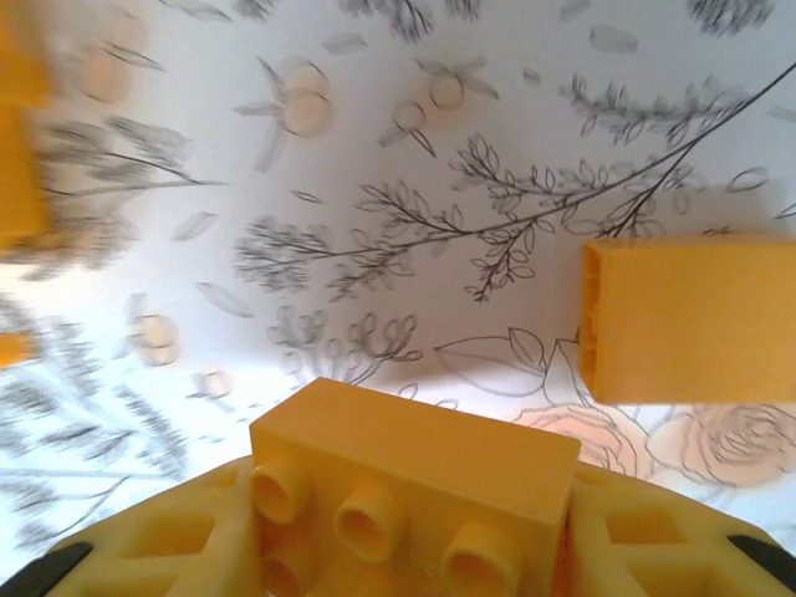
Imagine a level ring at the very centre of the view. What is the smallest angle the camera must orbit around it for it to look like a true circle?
about 16°
